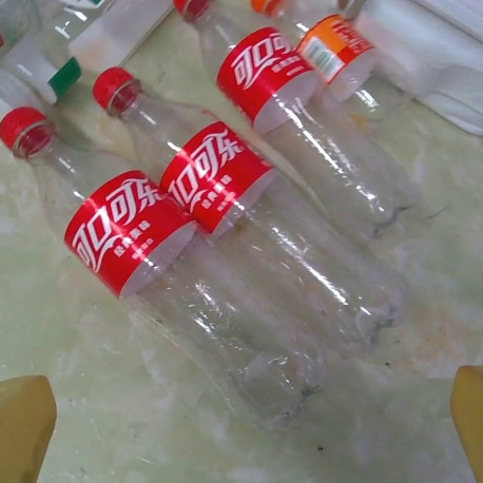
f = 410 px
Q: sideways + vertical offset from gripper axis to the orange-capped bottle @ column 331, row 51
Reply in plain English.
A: Move 6.2 cm to the right and 6.6 cm up to align with the orange-capped bottle @ column 331, row 51.
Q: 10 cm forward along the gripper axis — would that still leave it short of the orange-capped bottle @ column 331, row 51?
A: Yes.
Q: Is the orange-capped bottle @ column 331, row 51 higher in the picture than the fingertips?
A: Yes.
